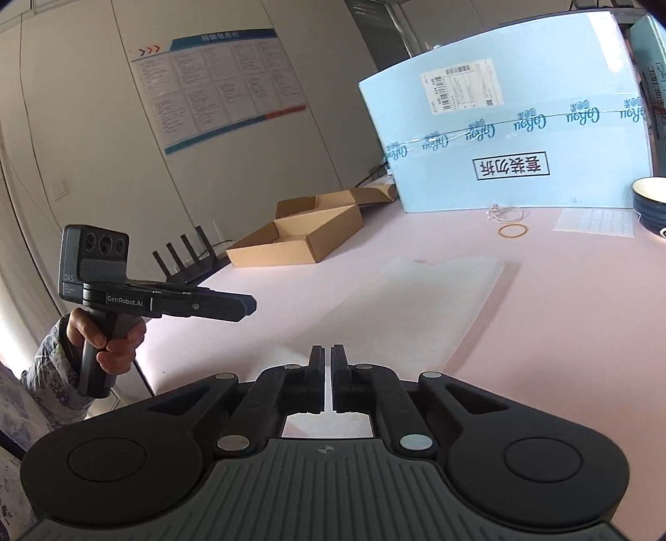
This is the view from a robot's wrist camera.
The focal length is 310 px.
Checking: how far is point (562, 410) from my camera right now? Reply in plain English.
Roughly 5.3 inches from the viewpoint.

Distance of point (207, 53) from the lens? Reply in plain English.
It's roughly 61.3 inches from the lens.

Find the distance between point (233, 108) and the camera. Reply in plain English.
Depth: 68.6 inches.

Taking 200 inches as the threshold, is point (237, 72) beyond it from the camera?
No

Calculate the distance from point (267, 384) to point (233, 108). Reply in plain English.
Approximately 82.0 inches.

